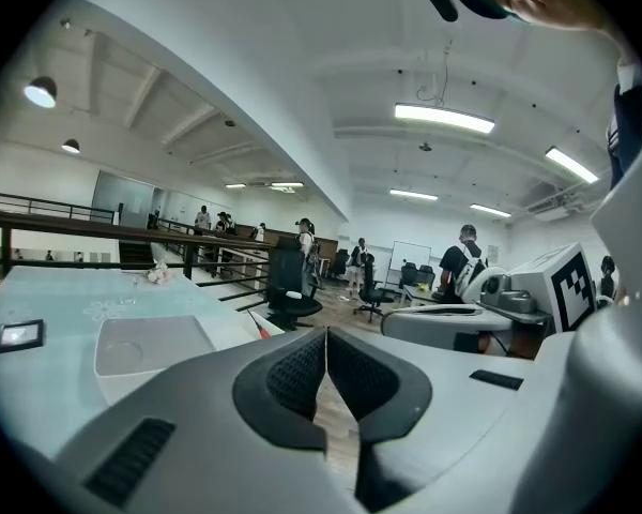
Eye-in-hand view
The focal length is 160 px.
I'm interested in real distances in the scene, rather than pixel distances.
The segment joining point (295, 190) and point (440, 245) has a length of 5.52 m.
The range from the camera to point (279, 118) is 1.53 m.
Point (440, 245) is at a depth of 4.64 m.
